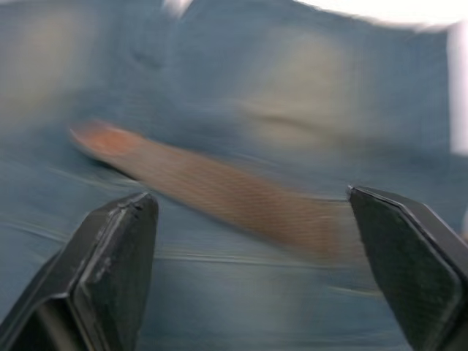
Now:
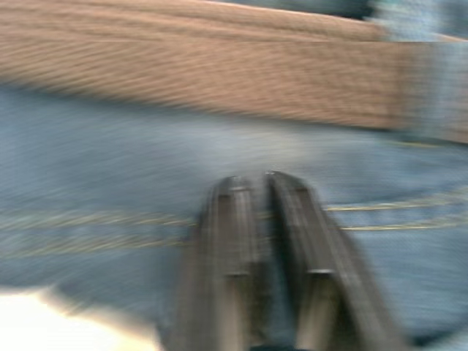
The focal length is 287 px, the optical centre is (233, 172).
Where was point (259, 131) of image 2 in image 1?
[247, 257]
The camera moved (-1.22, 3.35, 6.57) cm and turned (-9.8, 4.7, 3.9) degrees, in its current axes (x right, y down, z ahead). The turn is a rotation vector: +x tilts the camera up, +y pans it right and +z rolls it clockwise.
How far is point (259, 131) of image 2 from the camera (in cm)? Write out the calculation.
Same point in image 1: (247, 257)
Lens distortion: small
Without the rotation = (247, 257) rotated by (9.8, -4.7, -3.9) degrees = (227, 205)
Disparity in y = 205 − 131 = 74 px
Pixels from centre = 205 − 172 = 33 px
Depth = (focal length × move down − pixels from centre × move ahead) / disparity = (287 × 3.35 − 33 × 6.57) / 74 = (961.45 − 216.81) / 74 = 744.64 / 74 = 10.1 cm
